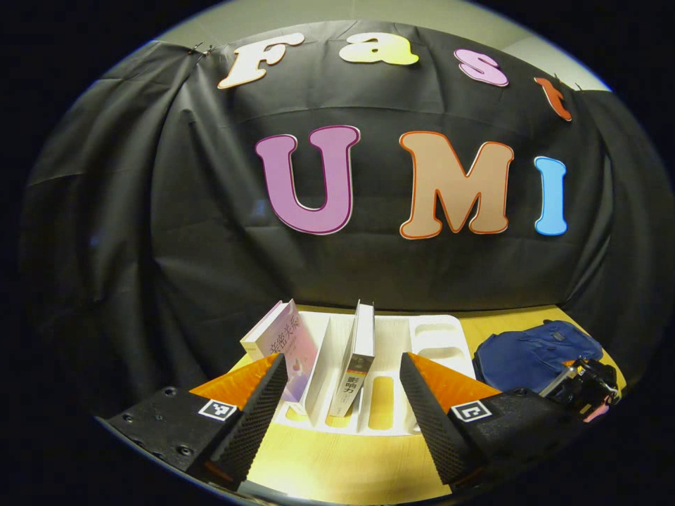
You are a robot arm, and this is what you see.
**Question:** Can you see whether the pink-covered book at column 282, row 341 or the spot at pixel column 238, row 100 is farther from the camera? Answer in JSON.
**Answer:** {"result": "spot at pixel column 238, row 100"}

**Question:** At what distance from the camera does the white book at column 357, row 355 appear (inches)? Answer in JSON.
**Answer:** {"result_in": 9.5}

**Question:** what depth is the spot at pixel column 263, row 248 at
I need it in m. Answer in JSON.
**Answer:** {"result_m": 0.650}

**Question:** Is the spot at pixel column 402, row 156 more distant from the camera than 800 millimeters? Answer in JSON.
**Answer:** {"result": false}

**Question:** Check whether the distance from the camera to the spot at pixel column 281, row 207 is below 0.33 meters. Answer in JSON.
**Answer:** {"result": false}

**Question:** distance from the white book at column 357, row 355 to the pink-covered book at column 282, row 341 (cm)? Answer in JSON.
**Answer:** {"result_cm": 14.4}

